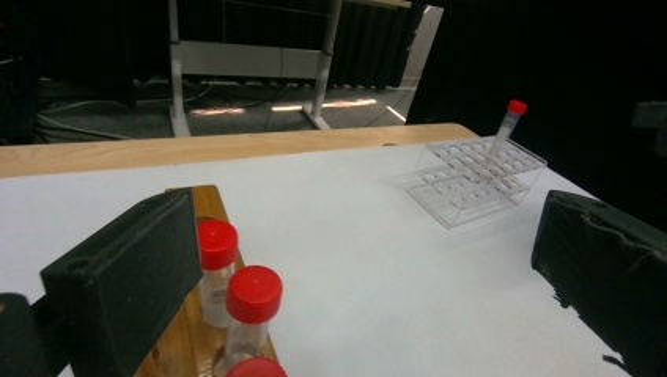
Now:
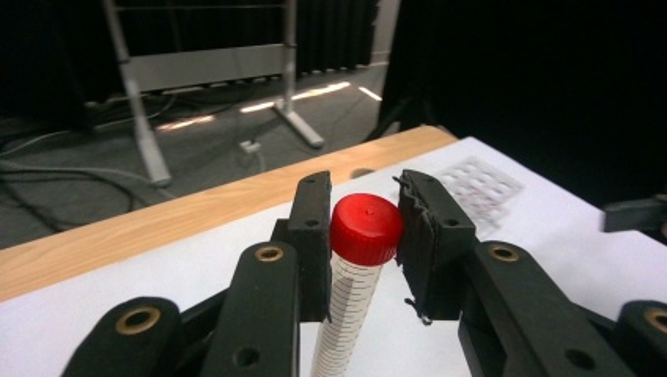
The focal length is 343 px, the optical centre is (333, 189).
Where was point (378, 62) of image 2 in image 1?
[406, 86]
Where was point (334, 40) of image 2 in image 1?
[368, 58]
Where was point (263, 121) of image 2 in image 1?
[290, 121]
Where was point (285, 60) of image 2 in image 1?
[321, 66]
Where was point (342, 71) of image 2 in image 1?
[371, 89]
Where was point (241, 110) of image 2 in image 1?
[271, 108]
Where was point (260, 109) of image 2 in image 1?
[289, 110]
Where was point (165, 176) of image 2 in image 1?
hidden
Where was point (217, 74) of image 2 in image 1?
[255, 69]
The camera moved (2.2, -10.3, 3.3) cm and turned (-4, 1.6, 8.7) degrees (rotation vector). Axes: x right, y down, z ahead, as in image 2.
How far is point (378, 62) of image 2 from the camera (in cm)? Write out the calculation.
Same point in image 1: (406, 86)
Lens distortion: small
With the camera's turn undone = (406, 86) rotated by (4, -1.6, -8.7) degrees = (379, 51)
Parallax in y = 51 − 62 = -11 px
Pixels from centre = 51 − 189 = -138 px
Depth = (focal length × move down − pixels from centre × move ahead) / parallax = (343 × (-10.3) − (-138) × 3.3) / (-11) = (-3532.9 − (-455.4)) / (-11) = -3077.5 / (-11) = 279.8 cm
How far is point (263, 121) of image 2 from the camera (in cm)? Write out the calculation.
Same point in image 1: (290, 121)
Lens distortion: small
With the camera's turn undone = (290, 121) rotated by (4, -1.6, -8.7) degrees = (268, 104)
Parallax in y = 104 − 121 = -17 px
Pixels from centre = 104 − 189 = -85 px
Depth = (focal length × move down − pixels from centre × move ahead) / parallax = (343 × (-10.3) − (-85) × 3.3) / (-17) = (-3532.9 − (-280.5)) / (-17) = -3252.4 / (-17) = 191.3 cm
